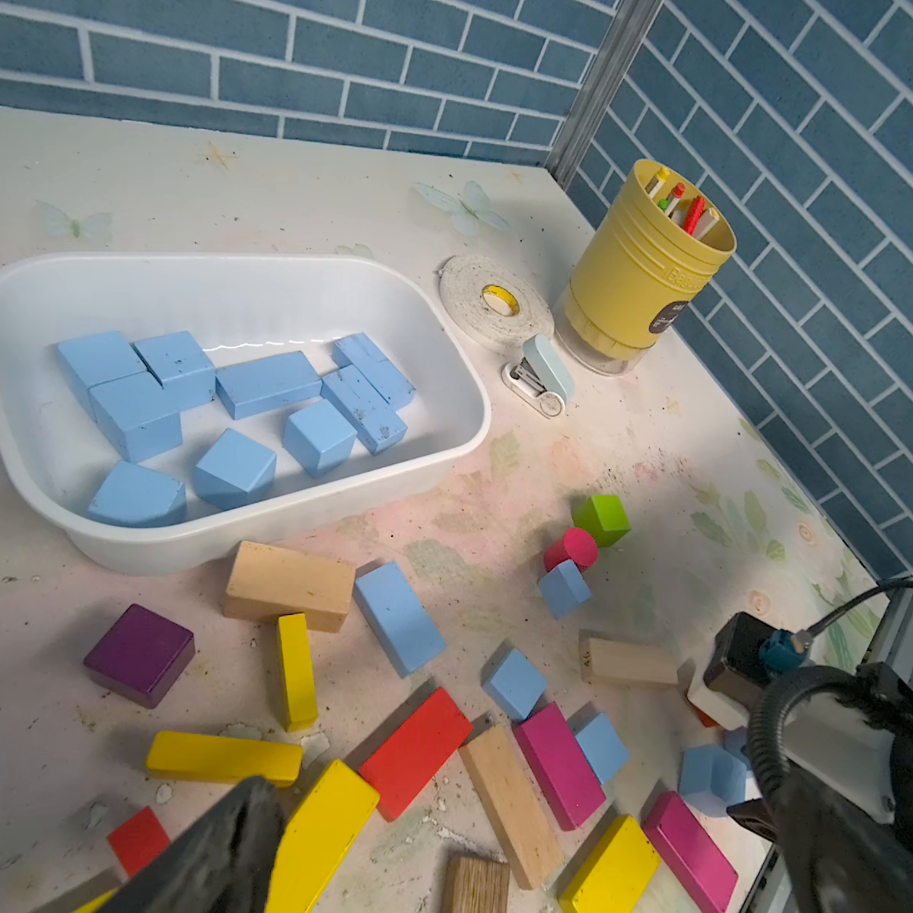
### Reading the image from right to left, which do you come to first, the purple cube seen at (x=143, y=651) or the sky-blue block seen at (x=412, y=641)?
the sky-blue block

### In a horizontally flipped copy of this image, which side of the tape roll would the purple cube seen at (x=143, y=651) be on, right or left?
right

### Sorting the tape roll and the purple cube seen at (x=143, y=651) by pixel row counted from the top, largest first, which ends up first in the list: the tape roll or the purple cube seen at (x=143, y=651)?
the purple cube

